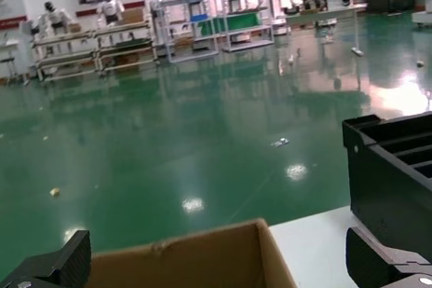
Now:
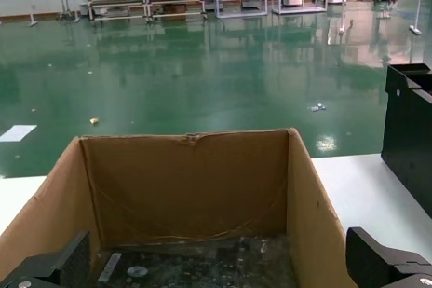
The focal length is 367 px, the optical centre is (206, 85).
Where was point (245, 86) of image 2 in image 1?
[207, 129]
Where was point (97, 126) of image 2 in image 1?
[58, 197]
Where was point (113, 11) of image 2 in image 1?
[63, 69]
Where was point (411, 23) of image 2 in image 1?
[353, 45]
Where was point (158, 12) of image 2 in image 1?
[110, 64]
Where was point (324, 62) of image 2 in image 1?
[280, 94]
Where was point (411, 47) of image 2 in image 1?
[357, 67]
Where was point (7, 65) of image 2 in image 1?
out of view
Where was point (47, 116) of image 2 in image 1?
[3, 193]
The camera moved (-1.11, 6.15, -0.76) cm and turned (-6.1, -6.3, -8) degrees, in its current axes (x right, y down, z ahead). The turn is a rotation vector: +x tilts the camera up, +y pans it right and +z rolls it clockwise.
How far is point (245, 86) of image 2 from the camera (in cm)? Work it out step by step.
Match in image 1: (207, 129)
Lens distortion: small
With the camera's turn undone = (207, 129) rotated by (6.1, 6.3, 8) degrees = (244, 92)
Parallax in y = 92 - 86 = 6 px, too small to triangulate
Depth by eye ≈ 323.6 cm
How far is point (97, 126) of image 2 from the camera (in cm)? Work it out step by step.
Match in image 1: (58, 197)
Lens distortion: small
With the camera's turn undone = (58, 197) rotated by (6.1, 6.3, 8) degrees = (95, 135)
Parallax in y = 135 - 126 = 9 px, too small to triangulate
Depth by eye ≈ 265.6 cm
